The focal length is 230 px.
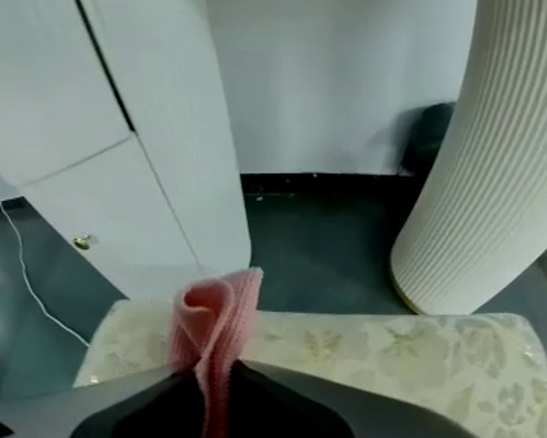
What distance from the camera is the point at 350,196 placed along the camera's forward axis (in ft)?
2.79

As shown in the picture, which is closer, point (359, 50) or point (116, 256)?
point (116, 256)

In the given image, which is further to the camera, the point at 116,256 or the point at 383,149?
the point at 383,149

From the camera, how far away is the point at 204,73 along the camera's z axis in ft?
0.92

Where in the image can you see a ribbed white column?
(517, 116)

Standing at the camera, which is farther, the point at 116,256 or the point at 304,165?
the point at 304,165

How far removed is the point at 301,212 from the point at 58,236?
3.419 ft

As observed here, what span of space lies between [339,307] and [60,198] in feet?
2.09

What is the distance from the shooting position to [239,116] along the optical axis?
66.2 cm

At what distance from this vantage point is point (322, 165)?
2.567 feet

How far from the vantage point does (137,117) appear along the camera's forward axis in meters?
0.20

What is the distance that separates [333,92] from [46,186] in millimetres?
684

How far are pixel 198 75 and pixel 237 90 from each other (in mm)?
378

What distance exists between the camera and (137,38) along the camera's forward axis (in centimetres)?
16.9

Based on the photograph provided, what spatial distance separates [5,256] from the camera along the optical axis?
2.110ft

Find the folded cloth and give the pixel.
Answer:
[216,329]

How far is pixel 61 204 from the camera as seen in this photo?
0.20 meters

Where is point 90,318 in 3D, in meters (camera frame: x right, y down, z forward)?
(-0.541, 0.299, 0.504)

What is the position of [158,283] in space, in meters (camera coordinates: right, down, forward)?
(-0.215, 0.123, 0.385)
